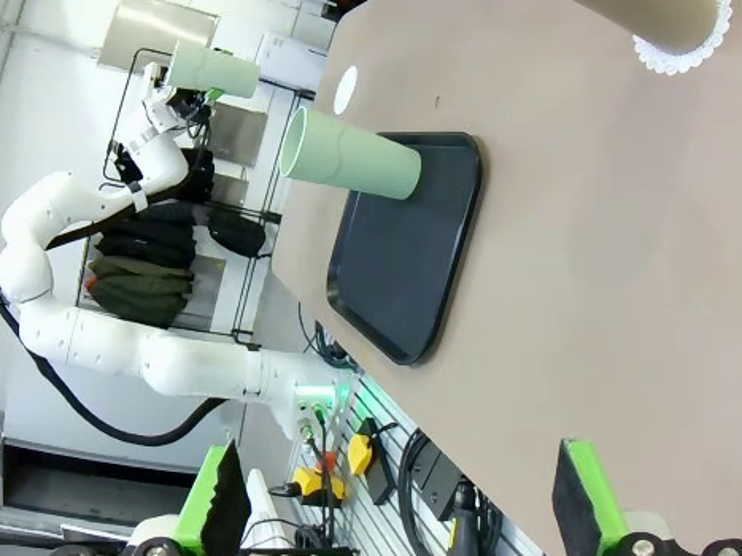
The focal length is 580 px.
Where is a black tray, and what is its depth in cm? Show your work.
Position in the image: (399, 248)
Opposite edges: (371, 342), (431, 133)
Span in pixels = sqrt((431 - 371)^2 + (342 - 133)^2) = 217 px
Actual span ≈ 26.5 cm
Distance = focal length * actual span / span in pixels = 580 * 26.5 / 217 = 70.8 cm
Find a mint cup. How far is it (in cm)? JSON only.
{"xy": [324, 150], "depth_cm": 62.8}
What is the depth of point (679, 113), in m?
0.363
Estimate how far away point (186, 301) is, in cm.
425.6
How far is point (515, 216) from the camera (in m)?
0.519
